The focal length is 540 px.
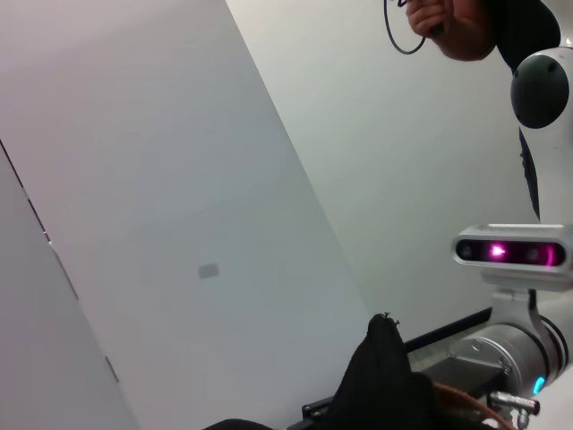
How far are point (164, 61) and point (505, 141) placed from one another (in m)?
1.786

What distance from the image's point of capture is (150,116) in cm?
84.4

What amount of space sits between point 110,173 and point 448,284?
1782 millimetres

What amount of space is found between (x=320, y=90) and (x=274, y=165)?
54.90 inches

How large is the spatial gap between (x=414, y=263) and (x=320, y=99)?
30.63 inches

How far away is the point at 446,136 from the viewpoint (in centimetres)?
222.0

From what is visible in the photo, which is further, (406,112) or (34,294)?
(406,112)

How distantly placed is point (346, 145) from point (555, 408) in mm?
1697

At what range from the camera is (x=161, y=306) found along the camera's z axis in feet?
2.821

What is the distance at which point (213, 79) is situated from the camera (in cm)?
84.6

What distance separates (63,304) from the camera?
0.817m

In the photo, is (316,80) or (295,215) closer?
(295,215)

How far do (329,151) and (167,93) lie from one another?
1.407 meters

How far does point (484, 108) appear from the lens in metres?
2.229

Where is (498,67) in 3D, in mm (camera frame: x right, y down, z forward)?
(876, -604, 2217)

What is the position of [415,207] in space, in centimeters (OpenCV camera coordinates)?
(55.5, -4.2, 224.2)

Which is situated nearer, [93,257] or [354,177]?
[93,257]

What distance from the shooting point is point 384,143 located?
2.198 meters

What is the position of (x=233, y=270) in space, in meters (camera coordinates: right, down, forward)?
(-0.075, 0.084, 0.860)

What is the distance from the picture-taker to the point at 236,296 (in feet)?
2.829

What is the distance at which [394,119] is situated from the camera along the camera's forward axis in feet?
7.187
